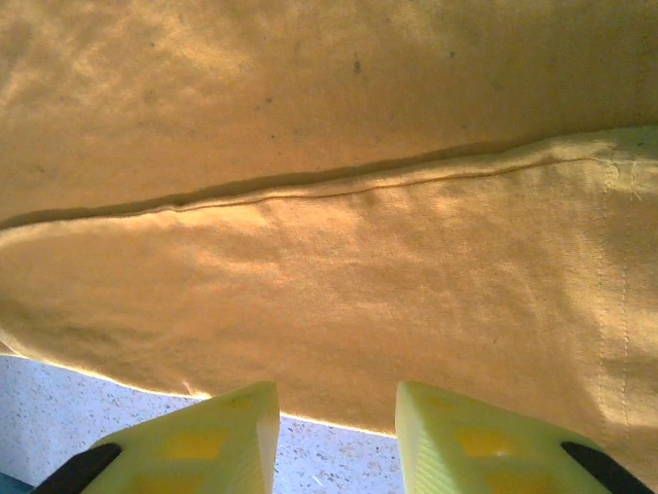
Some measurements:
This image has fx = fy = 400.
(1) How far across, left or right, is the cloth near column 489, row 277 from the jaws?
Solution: Right by 2.3 inches
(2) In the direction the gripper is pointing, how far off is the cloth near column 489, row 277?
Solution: Approximately 2.4 inches
